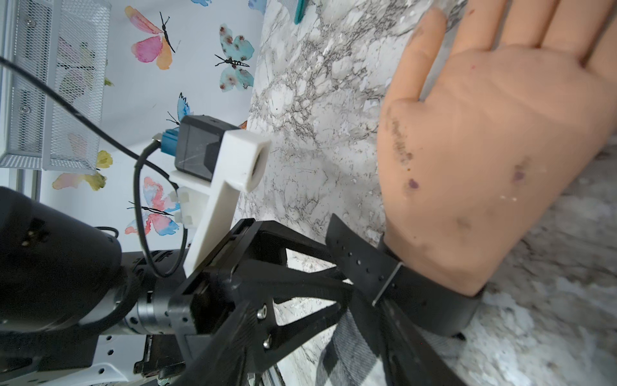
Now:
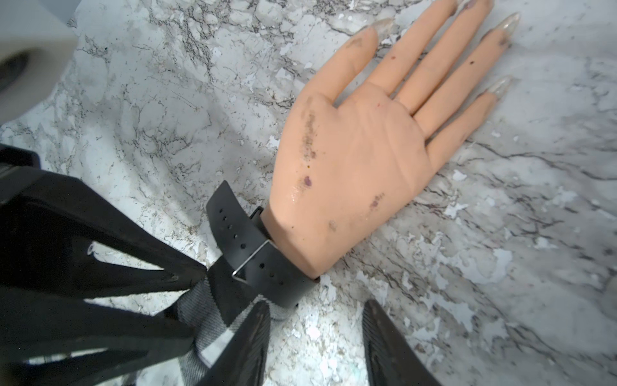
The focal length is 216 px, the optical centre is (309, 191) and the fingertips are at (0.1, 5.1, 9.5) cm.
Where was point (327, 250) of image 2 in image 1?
[470, 253]
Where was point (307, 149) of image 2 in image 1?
[401, 154]
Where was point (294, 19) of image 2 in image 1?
[362, 56]
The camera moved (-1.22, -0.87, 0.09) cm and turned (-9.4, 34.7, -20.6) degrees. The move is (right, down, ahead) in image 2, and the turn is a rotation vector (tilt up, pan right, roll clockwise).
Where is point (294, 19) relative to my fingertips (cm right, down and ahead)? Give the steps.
Same point in image 1: (362, 56)
Lens distortion: small
Corrected for the turn = (362, 56) rotated by (9.4, -34.7, 20.6) degrees = (285, 13)
Parallax in x = 285 − 294 = -9 px, too small to triangulate
Estimated depth ≈ 20.1 cm
Right of the camera ≈ -1.5 cm
Down from the camera ≈ -14.9 cm
Offset = (right, down, depth) − fingertips = (-1.5, -14.9, 20.1) − (0.1, 5.1, 9.5) = (-1.6, -20.0, 10.6) cm
Would the fingertips close on that exact spot? no
